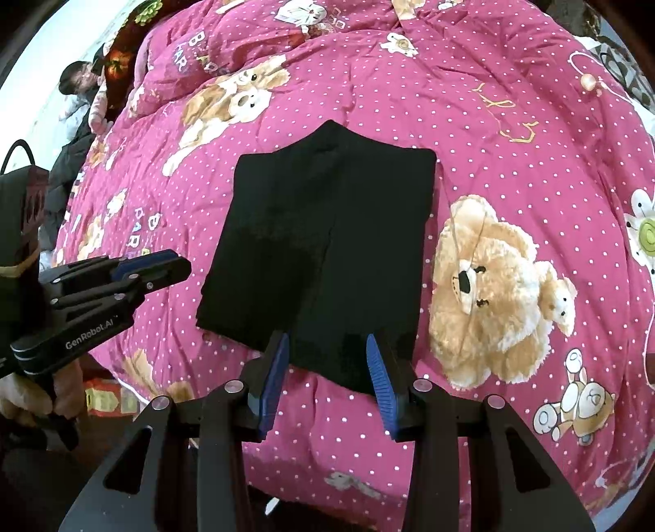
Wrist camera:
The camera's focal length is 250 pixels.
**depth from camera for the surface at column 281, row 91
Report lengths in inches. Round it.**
about 11 in

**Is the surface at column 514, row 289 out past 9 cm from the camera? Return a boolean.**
true

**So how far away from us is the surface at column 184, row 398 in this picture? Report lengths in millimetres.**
about 230 mm

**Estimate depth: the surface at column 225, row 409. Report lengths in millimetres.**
about 65 mm

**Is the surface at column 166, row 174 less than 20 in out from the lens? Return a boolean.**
true

